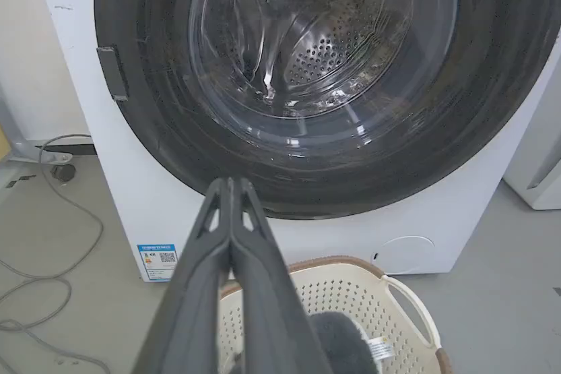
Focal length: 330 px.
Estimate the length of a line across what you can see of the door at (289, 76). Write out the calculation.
Actual span ≈ 48.2 cm
Edges: (104, 76), (537, 76)
Span in pixels = 537 - 104 = 433 px
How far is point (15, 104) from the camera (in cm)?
100.1
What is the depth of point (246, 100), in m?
0.465
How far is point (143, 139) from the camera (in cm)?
42.3
